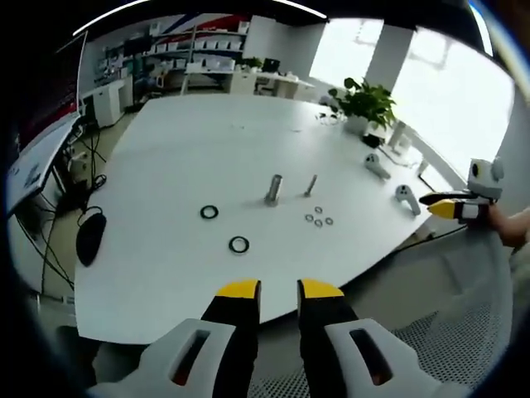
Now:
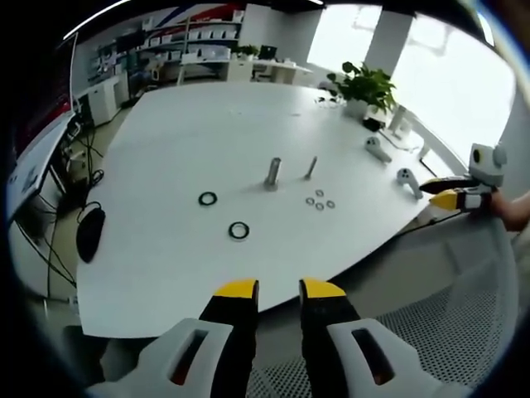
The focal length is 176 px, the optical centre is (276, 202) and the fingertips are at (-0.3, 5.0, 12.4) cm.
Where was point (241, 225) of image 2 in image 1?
[242, 239]
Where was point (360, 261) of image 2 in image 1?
[358, 276]
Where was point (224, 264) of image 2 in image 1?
[224, 276]
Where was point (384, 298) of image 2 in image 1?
[381, 313]
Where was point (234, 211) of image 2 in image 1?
[235, 225]
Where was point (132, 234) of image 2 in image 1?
[133, 242]
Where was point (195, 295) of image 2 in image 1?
[194, 305]
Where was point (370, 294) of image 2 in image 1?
[367, 309]
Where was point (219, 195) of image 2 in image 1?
[221, 209]
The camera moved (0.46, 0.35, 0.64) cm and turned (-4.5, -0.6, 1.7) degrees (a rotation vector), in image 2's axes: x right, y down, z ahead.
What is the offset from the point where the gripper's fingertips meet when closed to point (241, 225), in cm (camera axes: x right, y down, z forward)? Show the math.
Same point in image 1: (242, 239)
Lens distortion: small
With the camera's turn undone = (242, 239) rotated by (4.5, 0.6, -1.7) degrees = (245, 226)
Shift in x = 245 - 241 = 4 px, too small to triangulate
Depth ≈ 29.0 cm
Right of the camera = (x - centre x) × depth / focal length = (241 - 276) × 29.0 / 176 = -5.8 cm
Down from the camera = (y - centre y) × depth / focal length = (225 - 202) × 29.0 / 176 = 3.8 cm
Offset = (right, down, depth) - fingertips = (-5.8, 3.8, 29.0) - (-0.3, 5.0, 12.4) = (-5.5, -1.2, 16.6) cm
Is that point where the fingertips would close? no
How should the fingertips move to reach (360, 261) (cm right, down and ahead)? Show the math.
Same point in image 1: (358, 276)
Lens distortion: too large to triangulate
Depth ≈ 29.3 cm
Right of the camera ≈ 16.0 cm
Down from the camera ≈ 11.1 cm
Offset = (right, down, depth) - fingertips = (16.0, 11.1, 29.3) - (-0.3, 5.0, 12.4) = (16.3, 6.1, 16.9) cm
Is that point where the fingertips would close? no
